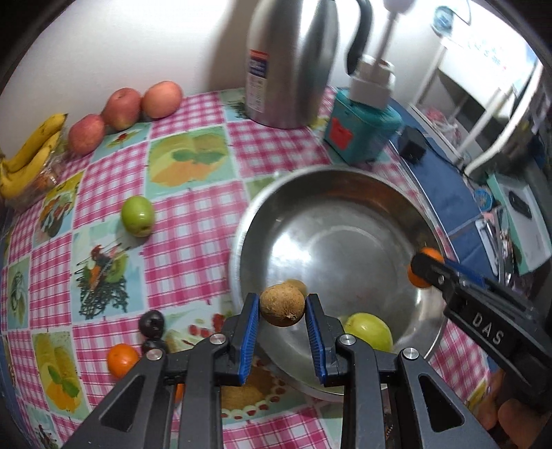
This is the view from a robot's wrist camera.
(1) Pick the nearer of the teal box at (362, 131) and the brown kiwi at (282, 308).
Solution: brown kiwi
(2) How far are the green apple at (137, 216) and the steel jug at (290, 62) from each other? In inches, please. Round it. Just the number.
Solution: 10
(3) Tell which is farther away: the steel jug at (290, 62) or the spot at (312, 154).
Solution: spot at (312, 154)
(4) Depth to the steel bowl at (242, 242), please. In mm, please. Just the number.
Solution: 172
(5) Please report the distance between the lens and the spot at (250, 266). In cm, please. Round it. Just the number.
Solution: 18
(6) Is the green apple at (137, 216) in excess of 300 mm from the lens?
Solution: no
